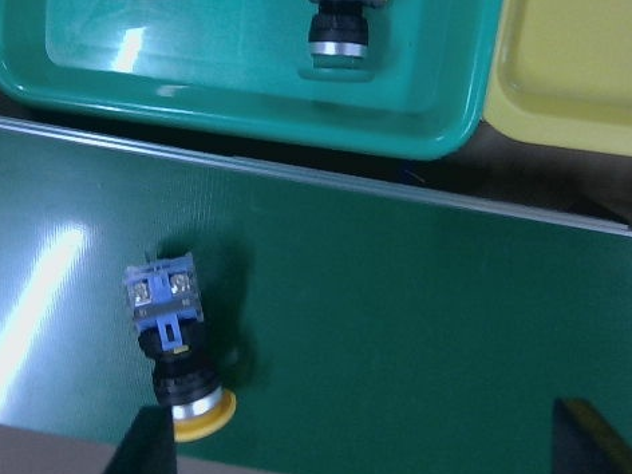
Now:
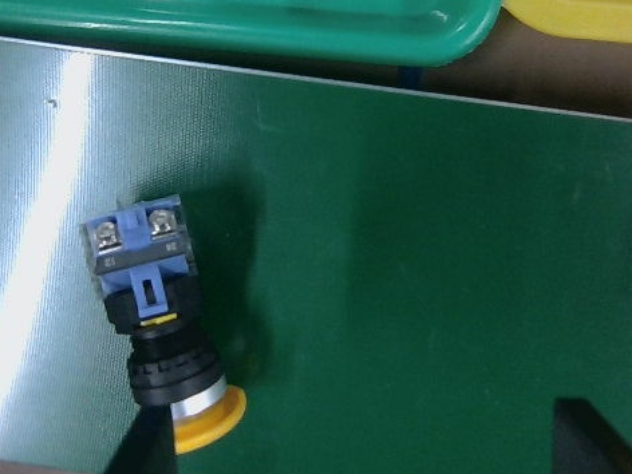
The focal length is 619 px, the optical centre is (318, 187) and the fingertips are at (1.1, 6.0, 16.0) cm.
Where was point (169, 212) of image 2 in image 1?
[185, 275]
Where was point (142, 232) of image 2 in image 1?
[166, 291]
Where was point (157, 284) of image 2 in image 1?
[175, 327]
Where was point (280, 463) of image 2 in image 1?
[261, 443]
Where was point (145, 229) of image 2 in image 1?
[167, 289]
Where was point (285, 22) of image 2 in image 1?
[308, 119]
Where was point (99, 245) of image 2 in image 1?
[135, 299]
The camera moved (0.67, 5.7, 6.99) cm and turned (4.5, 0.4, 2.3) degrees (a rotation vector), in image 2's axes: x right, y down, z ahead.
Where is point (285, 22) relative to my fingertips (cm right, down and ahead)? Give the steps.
Match in image 1: (308, 119)
Lens distortion: small
Corrected for the turn = (308, 119) rotated by (-4.5, -0.4, -2.3) degrees = (302, 168)
Parallax in y = 168 − 22 = 146 px
Pixels from centre = 168 − 187 = -19 px
Depth = (focal length × move down − pixels from centre × move ahead) ÷ parallax = (619 × 5.7 − (-19) × 6.99) ÷ 146 = (3528.3 − (-132.81)) ÷ 146 = 3661.11 ÷ 146 = 25.1 cm
Right of the camera = (x − centre x) × depth ÷ focal length = (285 − 318) × 25.1 ÷ 619 = -1.3 cm
Down from the camera = (y − centre y) × depth ÷ focal length = (22 − 187) × 25.1 ÷ 619 = -6.7 cm
Offset = (right, down, depth) − fingertips = (-1.3, -6.7, 25.1) − (1.1, 6.0, 16.0) = (-2.4, -12.7, 9.1) cm
Is that point where the fingertips would close? no
